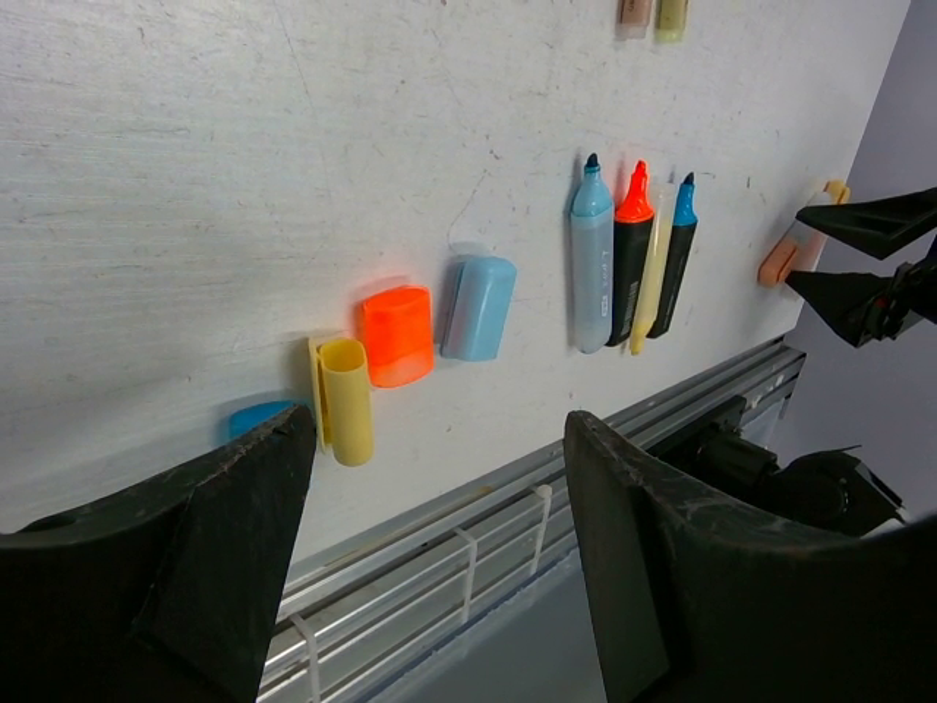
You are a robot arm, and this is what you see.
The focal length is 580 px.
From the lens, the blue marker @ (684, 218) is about 0.32 m away.
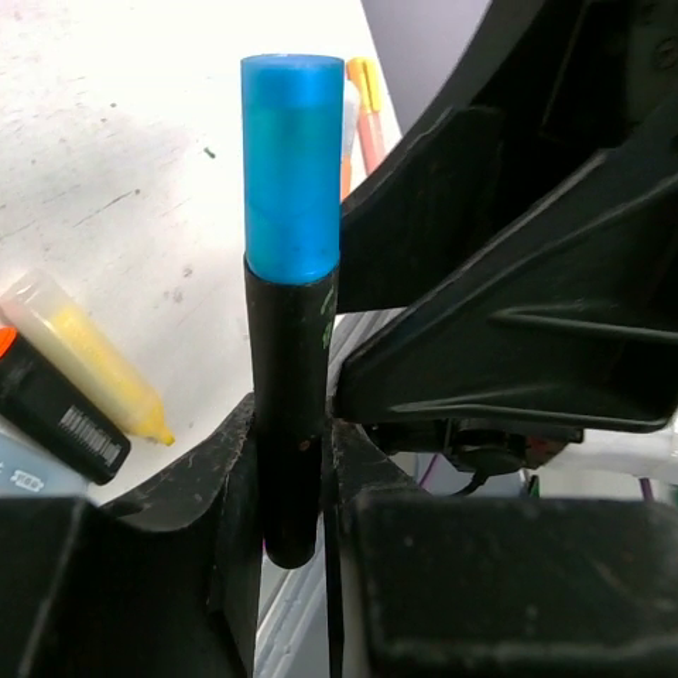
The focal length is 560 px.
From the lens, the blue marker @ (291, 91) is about 0.08 m away.
